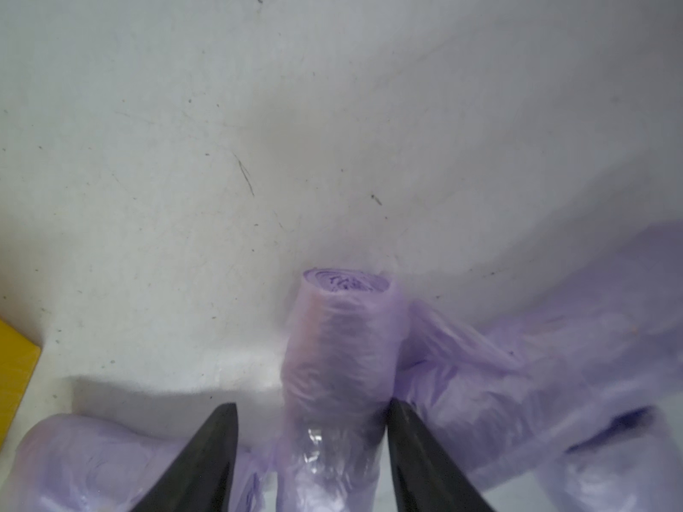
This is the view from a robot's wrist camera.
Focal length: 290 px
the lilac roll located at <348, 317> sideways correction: right 1 centimetre
